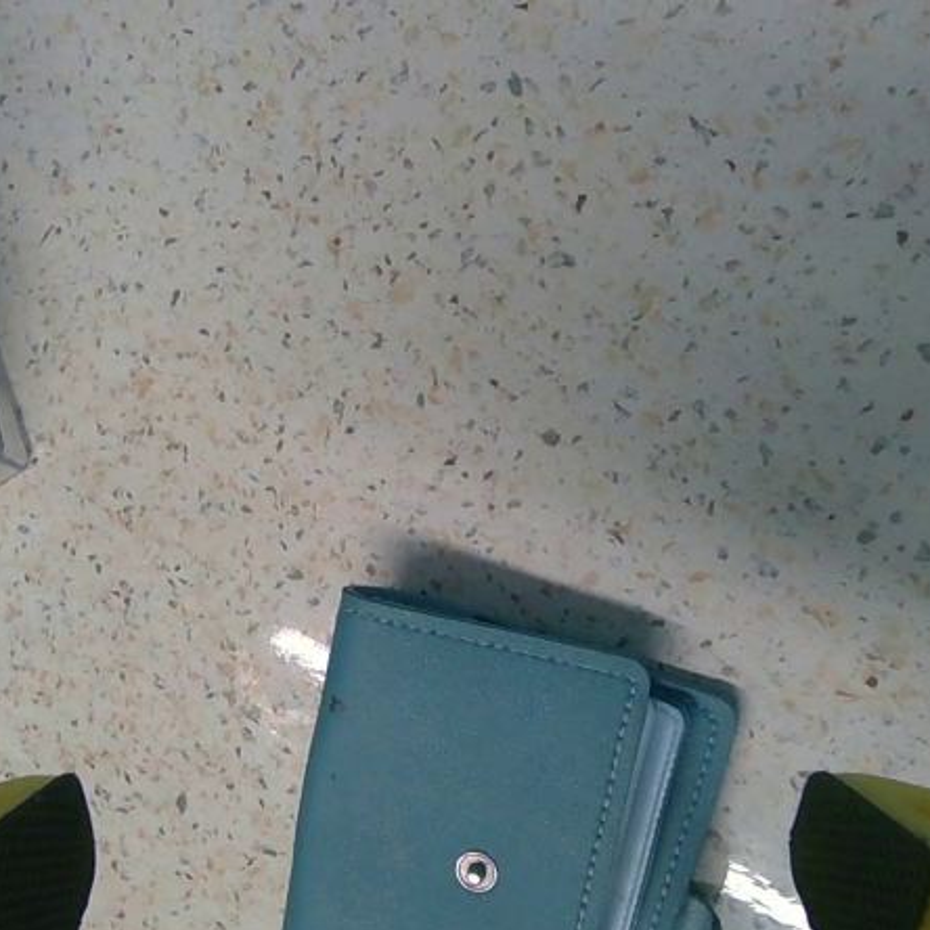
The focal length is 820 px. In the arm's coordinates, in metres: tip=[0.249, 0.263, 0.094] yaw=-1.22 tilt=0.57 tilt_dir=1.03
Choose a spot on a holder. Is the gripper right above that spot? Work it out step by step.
Holder: pixel (472, 838)
Going straight down, the gripper lands at: (578, 680)
Offset right in the picture ≈ -0.023 m
Offset up in the picture ≈ -0.035 m
Picture right, in the arm's axes = (cos(yaw), sin(yaw)) = (cos(-1.22), sin(-1.22)) = (0.344, -0.939)
Picture up, in the arm's axes = (-sin(yaw), cos(yaw)) = (0.939, 0.344)
Move = offset right * picture right + offset up * picture up = -0.023 * (0.344, -0.939) + (-0.035) * (0.939, 0.344) = (-0.041, 0.010) m
Goal = tip + move = (0.249, 0.263) + (-0.041, 0.010) = (0.208, 0.273) m
Length of the move = sqrt((-0.041)^2 + 0.010^2) = 0.042 m
Lined up (within 0.02 m)? 0.042 >= 0.02, so no
